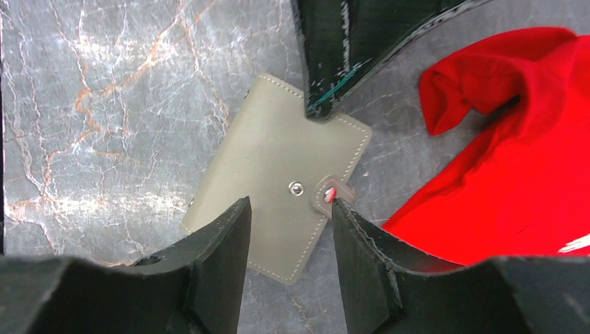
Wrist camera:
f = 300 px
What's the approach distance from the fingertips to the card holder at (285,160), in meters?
0.034 meters in the pointing direction.

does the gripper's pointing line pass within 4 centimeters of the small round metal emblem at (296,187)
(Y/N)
Y

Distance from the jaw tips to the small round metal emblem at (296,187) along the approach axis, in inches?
About 0.9 inches.

